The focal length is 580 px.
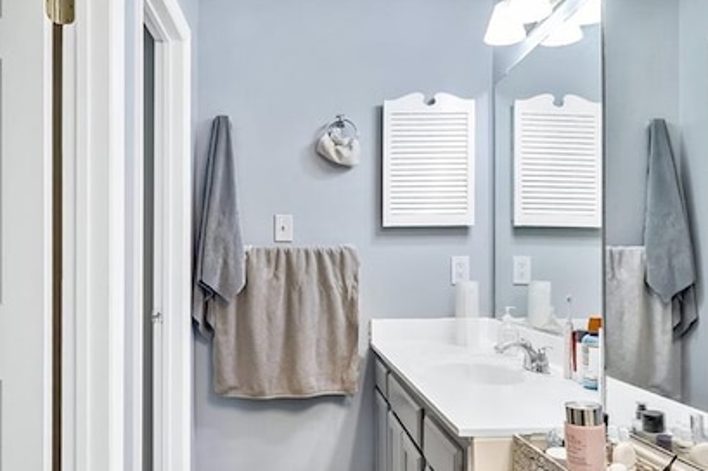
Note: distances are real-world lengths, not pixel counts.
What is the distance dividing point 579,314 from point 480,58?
141cm

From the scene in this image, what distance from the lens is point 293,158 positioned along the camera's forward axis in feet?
8.88

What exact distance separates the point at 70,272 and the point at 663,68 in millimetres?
1423

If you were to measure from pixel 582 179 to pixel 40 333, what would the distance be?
1621 millimetres

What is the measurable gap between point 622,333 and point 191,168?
1814mm

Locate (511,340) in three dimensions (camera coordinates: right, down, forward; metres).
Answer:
(0.65, 0.44, 2.41)

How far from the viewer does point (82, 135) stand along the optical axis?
4.66ft

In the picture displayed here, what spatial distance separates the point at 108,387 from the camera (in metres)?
1.39

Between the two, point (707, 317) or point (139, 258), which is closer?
point (707, 317)

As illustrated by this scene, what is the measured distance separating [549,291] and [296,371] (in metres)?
1.13

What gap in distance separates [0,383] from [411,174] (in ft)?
6.21

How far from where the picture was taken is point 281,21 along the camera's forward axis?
2751mm

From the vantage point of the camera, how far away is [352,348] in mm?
2597

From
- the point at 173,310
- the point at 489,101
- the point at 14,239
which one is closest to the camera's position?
the point at 14,239

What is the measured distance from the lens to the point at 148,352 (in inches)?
94.7

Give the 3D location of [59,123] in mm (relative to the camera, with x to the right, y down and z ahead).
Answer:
(-753, -284, 1451)

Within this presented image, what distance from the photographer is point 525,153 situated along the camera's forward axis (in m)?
2.42

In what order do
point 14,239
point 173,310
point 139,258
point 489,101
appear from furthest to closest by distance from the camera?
point 489,101 → point 173,310 → point 139,258 → point 14,239

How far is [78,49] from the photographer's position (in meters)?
1.43

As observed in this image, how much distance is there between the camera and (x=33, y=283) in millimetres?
1325

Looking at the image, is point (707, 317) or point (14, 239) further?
point (14, 239)

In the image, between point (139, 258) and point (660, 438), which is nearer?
point (660, 438)

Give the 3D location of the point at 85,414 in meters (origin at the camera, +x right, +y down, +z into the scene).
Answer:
(-0.67, 0.45, 1.37)
